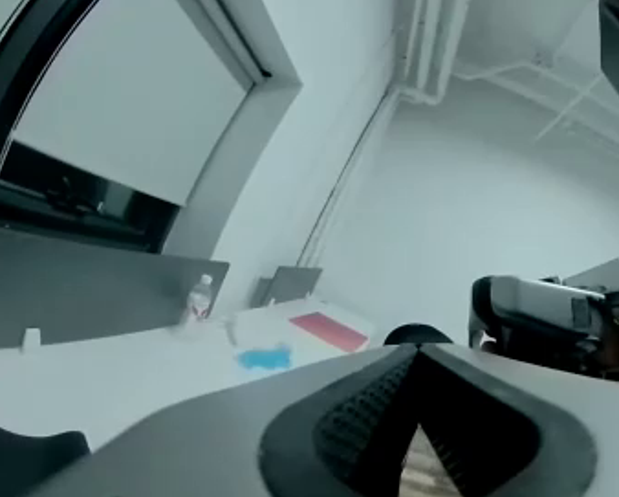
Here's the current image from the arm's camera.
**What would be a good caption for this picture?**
A tilted view past a robot gripper toward a white table in a bright room with a window.

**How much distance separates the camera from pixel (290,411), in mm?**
70

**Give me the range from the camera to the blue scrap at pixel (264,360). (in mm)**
838

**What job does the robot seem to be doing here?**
It isn't clear, but it may be about to handle the flat coloured items on the table.

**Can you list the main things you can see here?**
Gripper, white table, bottle, blue item, red item, grey panels, window, pipes

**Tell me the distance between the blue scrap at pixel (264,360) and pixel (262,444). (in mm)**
840

